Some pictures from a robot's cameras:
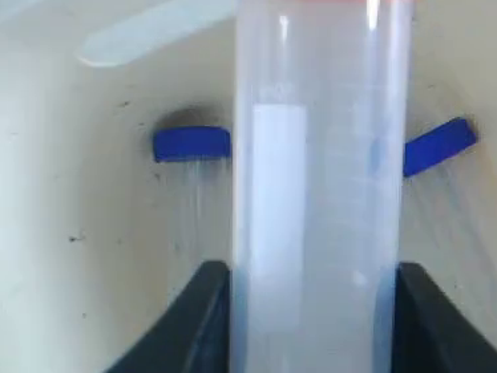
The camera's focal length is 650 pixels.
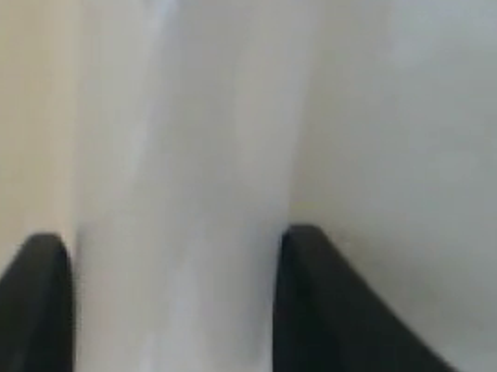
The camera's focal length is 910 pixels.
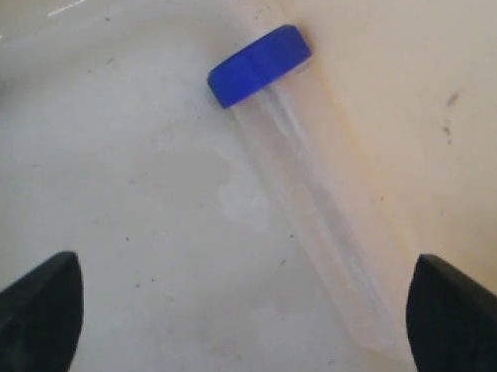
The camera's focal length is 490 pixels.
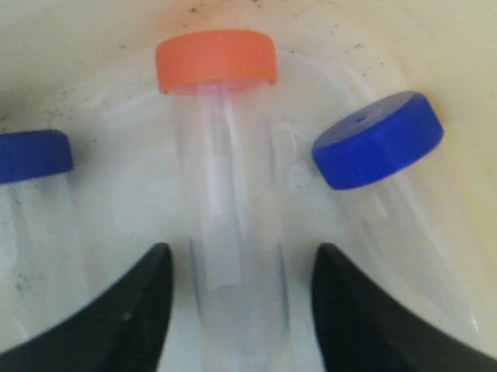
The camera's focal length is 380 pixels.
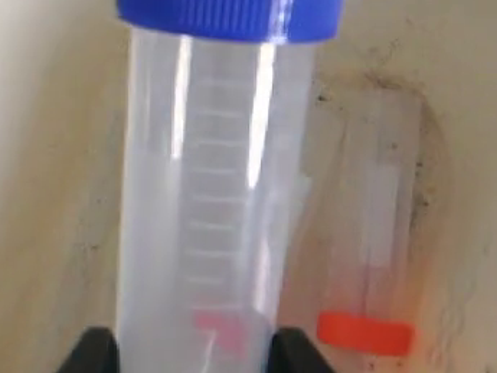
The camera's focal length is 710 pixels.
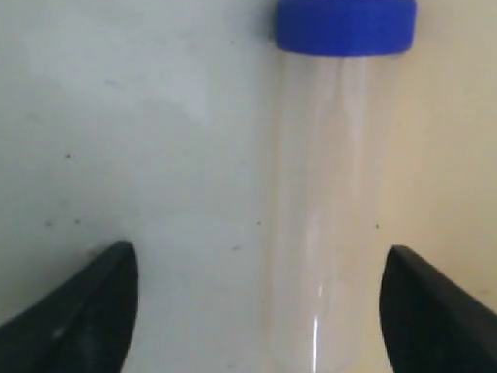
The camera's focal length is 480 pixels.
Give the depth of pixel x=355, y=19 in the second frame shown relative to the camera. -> 110 mm
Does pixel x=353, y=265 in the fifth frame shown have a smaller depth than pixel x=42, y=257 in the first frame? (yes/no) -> no
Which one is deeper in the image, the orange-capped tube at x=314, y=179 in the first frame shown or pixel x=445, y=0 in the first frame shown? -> pixel x=445, y=0 in the first frame shown
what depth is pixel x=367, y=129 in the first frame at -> 88 mm
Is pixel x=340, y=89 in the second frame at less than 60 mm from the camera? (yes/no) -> no
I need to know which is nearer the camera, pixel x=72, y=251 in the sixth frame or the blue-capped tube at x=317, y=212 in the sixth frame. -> pixel x=72, y=251 in the sixth frame
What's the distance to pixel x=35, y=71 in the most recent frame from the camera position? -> 99 mm
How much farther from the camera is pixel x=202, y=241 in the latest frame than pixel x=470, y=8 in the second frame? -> 24 mm
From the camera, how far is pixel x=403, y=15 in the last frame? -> 112 mm
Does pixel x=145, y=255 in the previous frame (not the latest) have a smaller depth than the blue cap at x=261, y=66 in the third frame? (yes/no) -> yes
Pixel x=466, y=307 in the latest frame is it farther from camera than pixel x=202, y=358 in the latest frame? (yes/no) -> no
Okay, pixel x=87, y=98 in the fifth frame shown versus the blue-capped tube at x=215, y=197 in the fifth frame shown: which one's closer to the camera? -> the blue-capped tube at x=215, y=197 in the fifth frame shown
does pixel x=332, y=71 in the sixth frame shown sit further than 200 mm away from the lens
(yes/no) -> no
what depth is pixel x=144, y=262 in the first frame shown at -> 308 mm
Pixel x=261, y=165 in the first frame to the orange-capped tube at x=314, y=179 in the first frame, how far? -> 8 mm
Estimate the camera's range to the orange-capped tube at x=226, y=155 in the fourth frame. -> 117 mm
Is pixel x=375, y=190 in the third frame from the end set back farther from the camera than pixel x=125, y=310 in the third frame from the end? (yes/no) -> yes
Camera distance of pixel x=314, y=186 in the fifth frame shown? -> 307 mm
